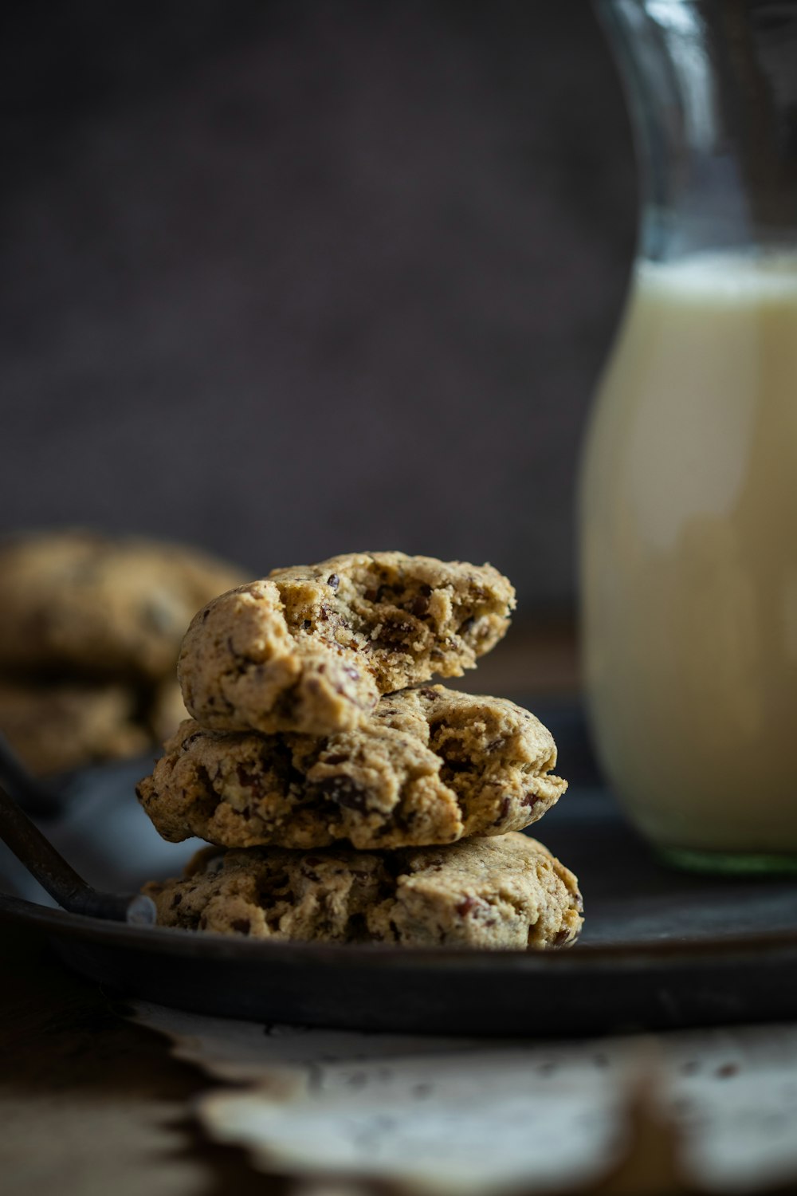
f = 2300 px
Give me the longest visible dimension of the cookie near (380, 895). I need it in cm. It comes to about 6.8 centimeters.
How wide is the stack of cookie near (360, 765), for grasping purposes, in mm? I'd put it at 72 millimeters.
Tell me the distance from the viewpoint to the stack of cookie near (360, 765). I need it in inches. 13.7 inches from the camera.
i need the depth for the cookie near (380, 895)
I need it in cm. Roughly 35.9 centimeters.
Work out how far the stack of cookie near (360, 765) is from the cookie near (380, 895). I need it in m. Approximately 0.024 meters.
